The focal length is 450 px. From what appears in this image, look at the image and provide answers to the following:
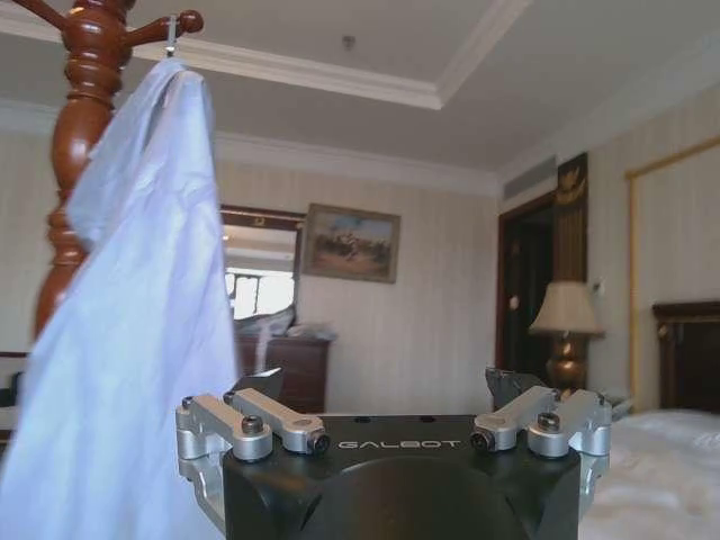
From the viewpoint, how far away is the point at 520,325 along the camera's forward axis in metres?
3.884

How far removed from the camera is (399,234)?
155.88 inches

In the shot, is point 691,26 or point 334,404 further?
point 334,404

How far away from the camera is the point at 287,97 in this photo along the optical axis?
305.3 centimetres

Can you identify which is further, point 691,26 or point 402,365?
point 402,365

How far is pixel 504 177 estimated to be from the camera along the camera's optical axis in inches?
161.47

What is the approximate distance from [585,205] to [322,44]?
2.011m

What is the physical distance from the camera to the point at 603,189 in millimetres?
2862

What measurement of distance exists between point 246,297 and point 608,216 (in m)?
2.667

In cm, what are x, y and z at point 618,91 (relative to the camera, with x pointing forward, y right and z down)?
(274.9, 159.8, -115.1)

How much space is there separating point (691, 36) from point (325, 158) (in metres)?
2.598

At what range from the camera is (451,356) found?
394.9 cm

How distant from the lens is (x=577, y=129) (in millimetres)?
3138

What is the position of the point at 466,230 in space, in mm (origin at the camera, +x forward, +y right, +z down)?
(4119, 964, -424)

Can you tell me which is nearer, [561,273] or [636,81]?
[636,81]

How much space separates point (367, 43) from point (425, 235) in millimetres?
1822

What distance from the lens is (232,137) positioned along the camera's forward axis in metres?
3.717

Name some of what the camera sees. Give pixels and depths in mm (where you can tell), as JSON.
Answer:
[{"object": "stand", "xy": [84, 125], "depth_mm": 599}, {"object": "jacket", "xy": [136, 339]}]
